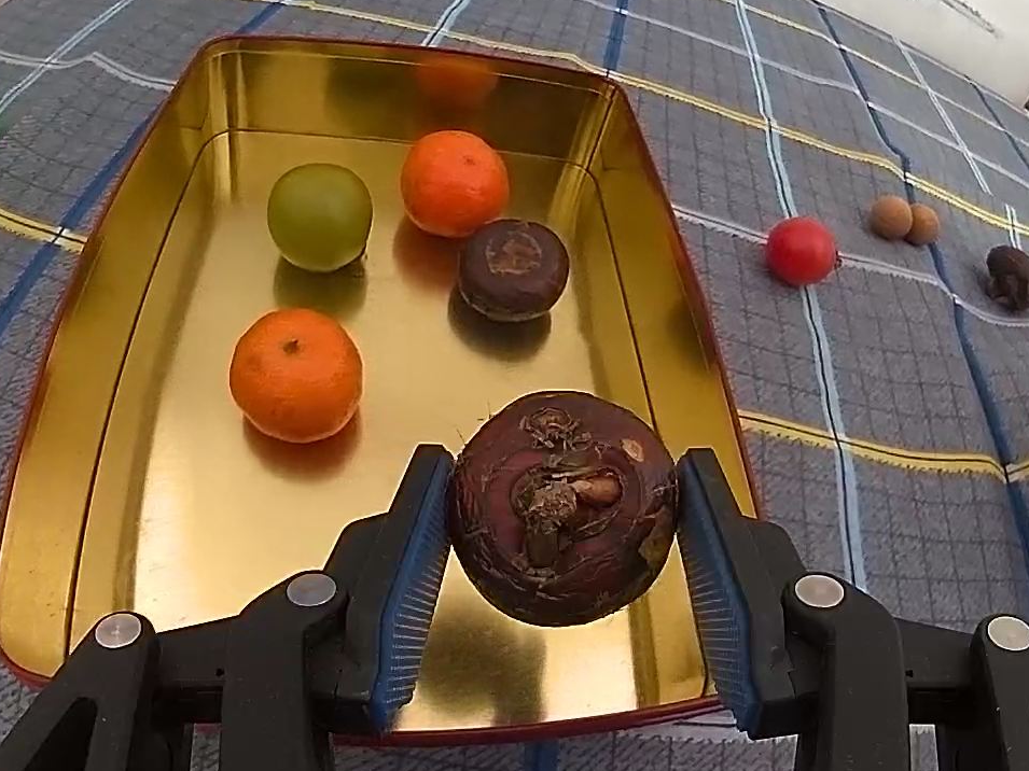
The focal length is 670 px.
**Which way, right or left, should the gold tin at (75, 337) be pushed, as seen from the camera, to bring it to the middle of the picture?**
Right

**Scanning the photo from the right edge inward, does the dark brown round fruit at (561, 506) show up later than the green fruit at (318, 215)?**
No

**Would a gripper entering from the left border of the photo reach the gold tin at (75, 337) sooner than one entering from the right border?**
Yes

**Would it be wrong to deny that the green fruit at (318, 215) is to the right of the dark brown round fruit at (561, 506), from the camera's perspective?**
No

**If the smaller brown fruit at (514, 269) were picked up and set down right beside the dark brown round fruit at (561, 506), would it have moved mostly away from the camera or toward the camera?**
Toward the camera

